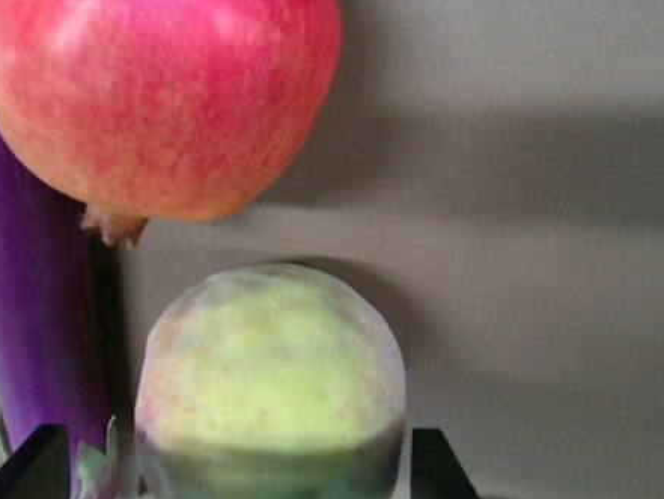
Q1. How far into the scene is point column 384, row 199, counting from the camera? [millimetres] Answer in JSON.
A1. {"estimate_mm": 168}

Q2. From the camera, how far is point column 199, row 326? [millimetres] Answer in JSON.
A2. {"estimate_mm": 136}

Q3. How far back from the lens is point column 539, row 62? [millimetres] Answer in JSON.
A3. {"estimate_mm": 147}

Q4. What's the z-distance of point column 419, row 273 from the camera? [millimetres] Answer in JSON.
A4. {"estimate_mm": 174}

Q5. what depth is point column 393, row 255 at
[millimetres] Answer in JSON.
A5. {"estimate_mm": 173}

Q6. Depth-wise, which is further back, point column 572, row 428 or point column 654, row 41? Answer in JSON.
A6. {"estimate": "point column 572, row 428"}

Q7. How far is point column 384, row 199 away from point column 393, row 255? [millimetres] Answer in JSON.
A7. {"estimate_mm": 17}

Q8. How far are point column 654, row 41 and point column 199, row 326 from each other? [millimetres] Answer in JSON.
A8. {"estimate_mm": 126}

